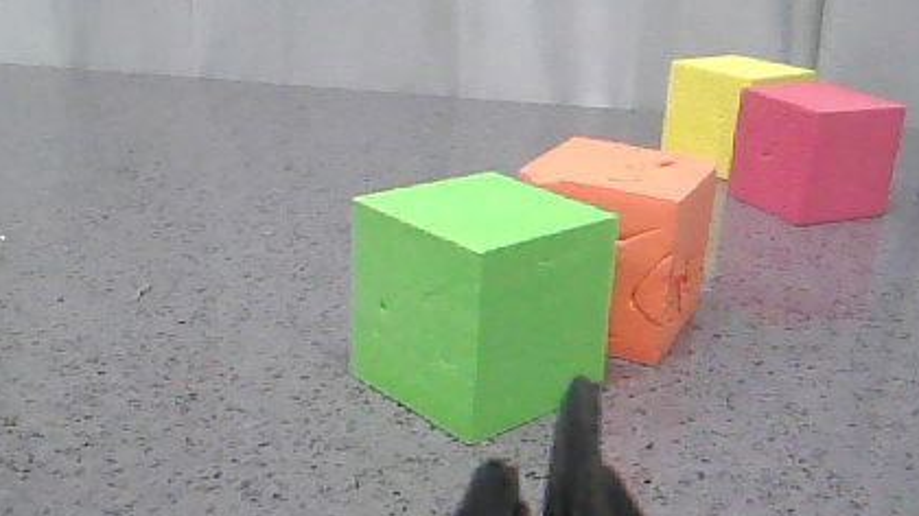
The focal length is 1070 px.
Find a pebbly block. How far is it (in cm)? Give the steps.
Position in the image: (815, 143)
Edge pixels: (736, 141), (893, 167)
Apparent size = sqrt((893 - 736)**2 + (167 - 141)**2) = 159 px
Actual size ~ 8.2 cm
Distance from the camera = focal length * actual size / apparent size = 1070 * 8.2 / 159 = 55.2 cm
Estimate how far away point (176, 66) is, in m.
0.770
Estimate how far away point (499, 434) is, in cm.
32.4
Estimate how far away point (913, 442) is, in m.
0.340
